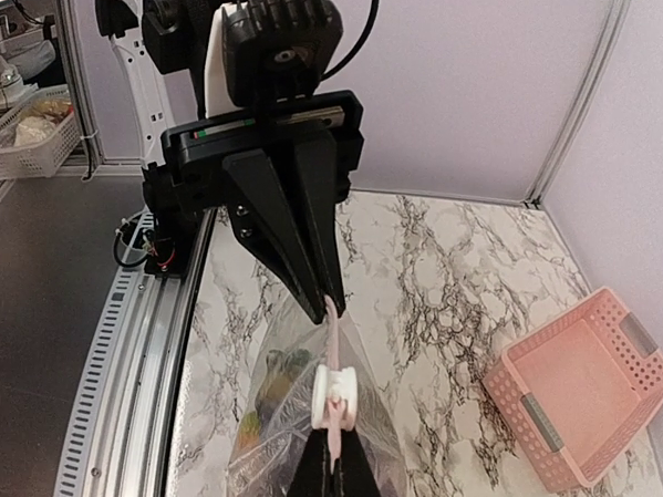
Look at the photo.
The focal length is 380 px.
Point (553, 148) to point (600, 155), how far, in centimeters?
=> It's about 14.1cm.
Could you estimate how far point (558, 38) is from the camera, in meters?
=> Roughly 0.589m from the viewpoint.
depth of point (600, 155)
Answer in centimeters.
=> The camera is 63.6cm from point (600, 155).
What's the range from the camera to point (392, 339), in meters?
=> Depth: 0.514m.
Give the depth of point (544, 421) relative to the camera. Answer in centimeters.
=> Roughly 35.6cm from the viewpoint.
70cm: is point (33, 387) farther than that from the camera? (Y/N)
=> N.
